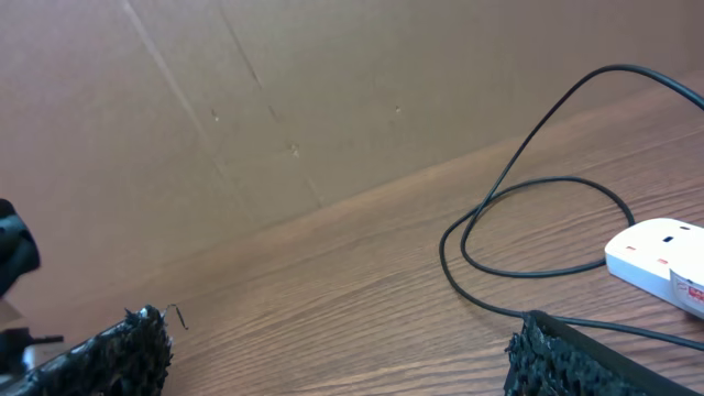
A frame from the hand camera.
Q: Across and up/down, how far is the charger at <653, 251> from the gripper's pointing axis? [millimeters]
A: Shift 229 millimeters right and 77 millimeters down.
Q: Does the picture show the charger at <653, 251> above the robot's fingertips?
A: Yes.
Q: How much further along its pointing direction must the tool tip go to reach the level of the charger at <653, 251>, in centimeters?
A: 15.4 centimeters forward.
